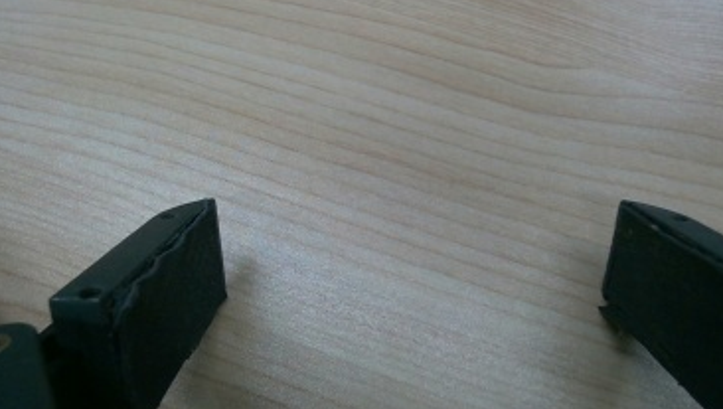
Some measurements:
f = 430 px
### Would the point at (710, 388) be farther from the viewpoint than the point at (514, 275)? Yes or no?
No

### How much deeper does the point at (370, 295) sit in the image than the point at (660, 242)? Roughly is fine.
3 cm

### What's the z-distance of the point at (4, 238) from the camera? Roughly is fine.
11 cm

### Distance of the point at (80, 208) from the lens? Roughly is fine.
11 cm

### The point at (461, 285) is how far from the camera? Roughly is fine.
10 cm

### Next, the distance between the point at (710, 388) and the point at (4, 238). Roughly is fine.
15 cm

